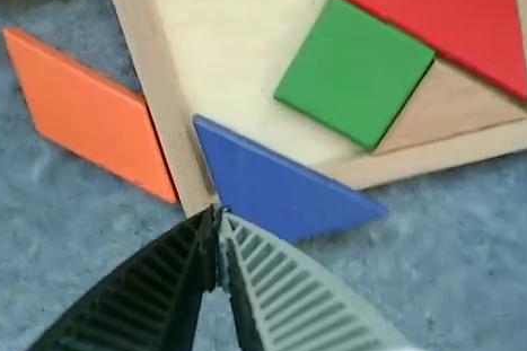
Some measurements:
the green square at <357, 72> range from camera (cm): 15.1
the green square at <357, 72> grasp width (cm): 3.6
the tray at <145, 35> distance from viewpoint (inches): 6.0
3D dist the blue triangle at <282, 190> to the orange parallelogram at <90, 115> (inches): 2.5
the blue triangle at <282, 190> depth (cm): 16.2
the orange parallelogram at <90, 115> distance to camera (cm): 15.8
